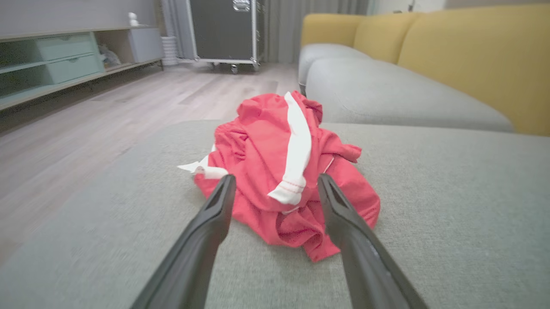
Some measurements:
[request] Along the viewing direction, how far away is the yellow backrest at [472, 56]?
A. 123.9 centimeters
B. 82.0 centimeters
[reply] B. 82.0 centimeters
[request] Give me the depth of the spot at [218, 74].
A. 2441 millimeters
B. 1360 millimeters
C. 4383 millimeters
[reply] A. 2441 millimeters
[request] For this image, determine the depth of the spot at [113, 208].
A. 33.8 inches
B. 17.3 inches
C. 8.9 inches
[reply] C. 8.9 inches
